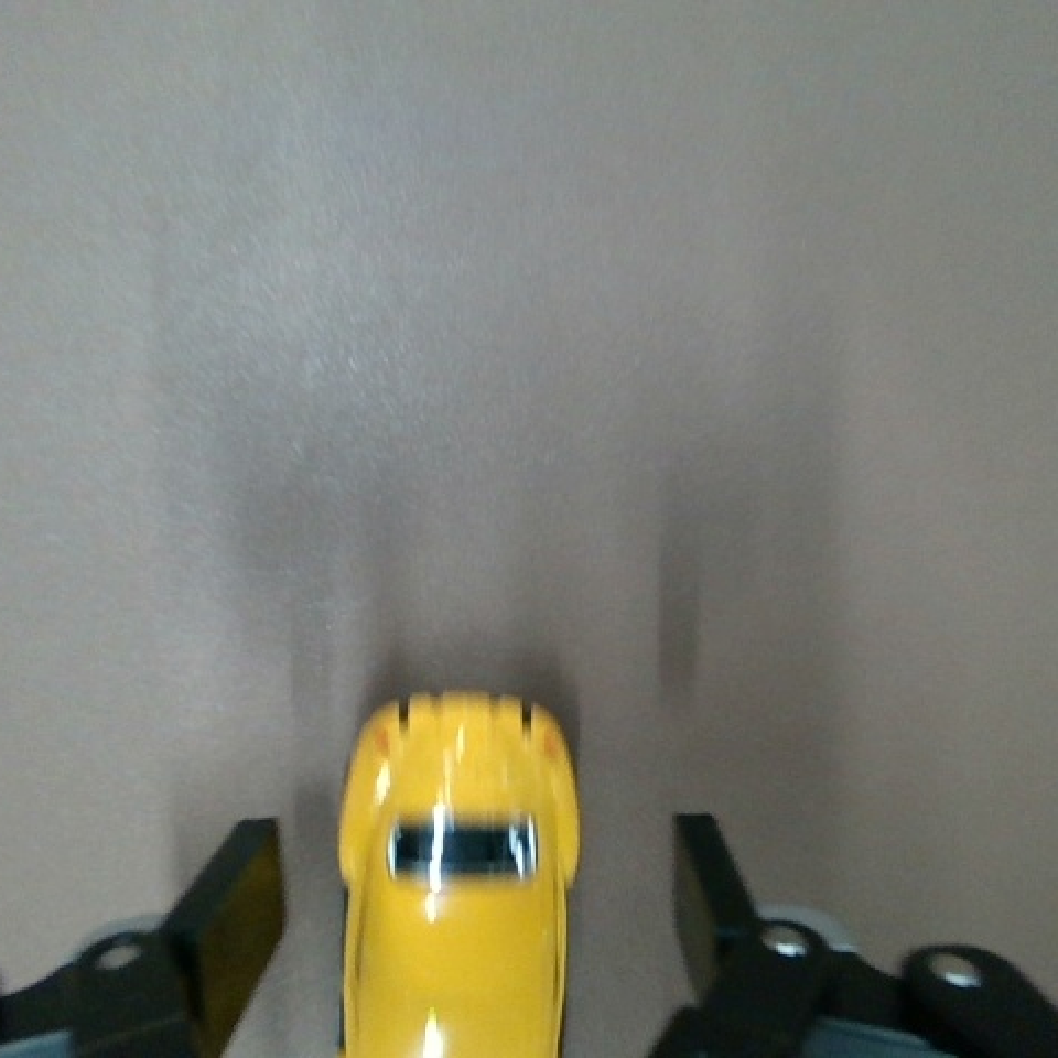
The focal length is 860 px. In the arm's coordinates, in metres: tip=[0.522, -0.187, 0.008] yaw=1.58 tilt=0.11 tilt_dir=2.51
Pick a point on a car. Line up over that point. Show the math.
Car: at (459, 871)
Where the gripper would land: (480, 842)
Error right in the image ≈ -0.004 m
Error up in the image ≈ 0.005 m (as if seen from straight overhead; perspective puts the point's pixel below the landing spot)
Image right, in the arm's axes = (cos(yaw), sin(yaw)) = (cos(1.58), sin(1.58)) = (-0.009, 1.000)
Image up, in the arm's axes = (-sin(yaw), cos(yaw)) = (-1.000, -0.009)
Move = error right · image right + error up · image up = -0.004 · (-0.009, 1.000) + 0.005 · (-1.000, -0.009) = (-0.005, -0.004) m
Goal = tip + move = (0.522, -0.187) + (-0.005, -0.004) = (0.517, -0.191) m
Length of the move = √((-0.005)² + (-0.004)²) = 0.006 m
Lined up before the move (within 0.02 m)? 0.006 < 0.02, so yes
